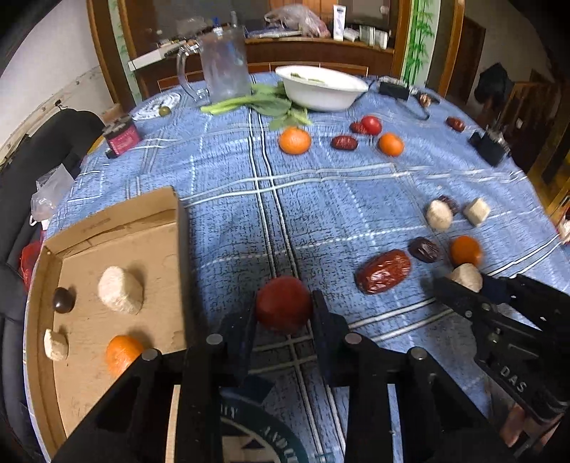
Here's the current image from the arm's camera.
Q1. Give the pixel coordinates of a red tomato.
A1. (283, 301)

Q2. Camera distance of the spot at pixel (142, 274)? Give it in cm. Number only.
A2. 16

Q3. Give an estimate of the distance between the cardboard box seen at (107, 224) and the spot at pixel (238, 148). Give it in cm. Number only.
A3. 17

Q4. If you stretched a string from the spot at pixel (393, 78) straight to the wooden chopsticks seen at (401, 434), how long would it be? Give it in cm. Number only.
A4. can't see any wooden chopsticks

